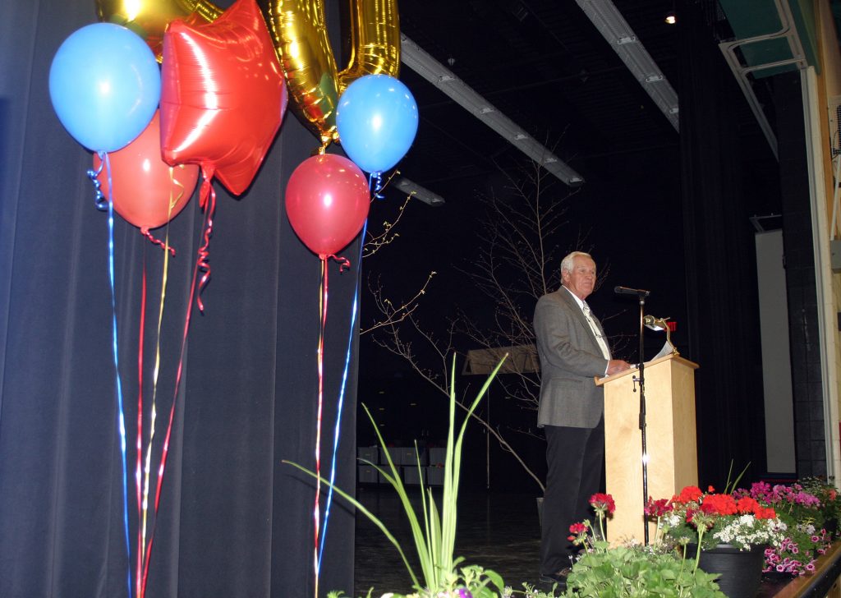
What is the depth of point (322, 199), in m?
2.561
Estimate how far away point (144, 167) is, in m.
2.023
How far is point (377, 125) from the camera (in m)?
2.541
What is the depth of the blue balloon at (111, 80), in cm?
182.1
